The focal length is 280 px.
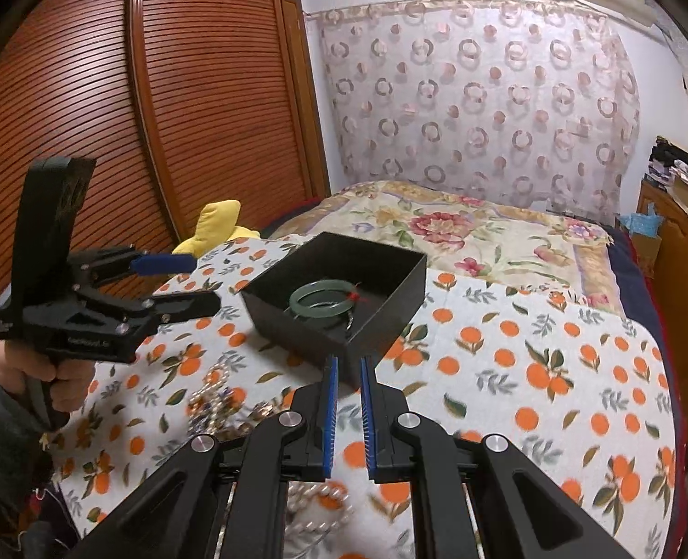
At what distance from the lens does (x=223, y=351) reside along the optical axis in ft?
0.876

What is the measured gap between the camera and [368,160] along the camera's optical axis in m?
2.130

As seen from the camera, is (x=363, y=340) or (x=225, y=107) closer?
(x=363, y=340)

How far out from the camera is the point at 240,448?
0.231 ft

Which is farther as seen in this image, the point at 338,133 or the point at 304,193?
the point at 338,133

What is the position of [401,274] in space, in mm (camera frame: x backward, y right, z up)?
(-283, 58, 5)

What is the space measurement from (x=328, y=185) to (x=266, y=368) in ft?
7.225

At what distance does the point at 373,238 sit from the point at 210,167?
646mm

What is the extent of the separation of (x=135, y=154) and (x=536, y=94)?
211.5 cm

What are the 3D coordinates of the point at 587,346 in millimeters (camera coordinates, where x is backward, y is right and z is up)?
(-196, 241, -62)

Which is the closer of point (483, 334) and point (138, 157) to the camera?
point (483, 334)

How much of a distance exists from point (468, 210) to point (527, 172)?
91.7cm

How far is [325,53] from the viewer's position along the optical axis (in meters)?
1.711

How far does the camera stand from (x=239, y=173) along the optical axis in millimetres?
981

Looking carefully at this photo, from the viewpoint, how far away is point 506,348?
221 millimetres

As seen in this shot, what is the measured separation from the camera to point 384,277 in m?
0.298

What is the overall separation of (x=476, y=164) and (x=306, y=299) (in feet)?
6.248

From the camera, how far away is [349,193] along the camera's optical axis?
131.7 centimetres

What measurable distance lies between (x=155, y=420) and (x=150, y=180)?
2.665 ft

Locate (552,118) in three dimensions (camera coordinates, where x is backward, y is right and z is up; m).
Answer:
(-1.231, 1.334, 1.072)

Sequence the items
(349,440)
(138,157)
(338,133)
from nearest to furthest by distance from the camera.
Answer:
1. (349,440)
2. (138,157)
3. (338,133)

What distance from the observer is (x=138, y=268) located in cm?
18.9

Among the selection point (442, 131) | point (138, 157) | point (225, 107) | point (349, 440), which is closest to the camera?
point (349, 440)
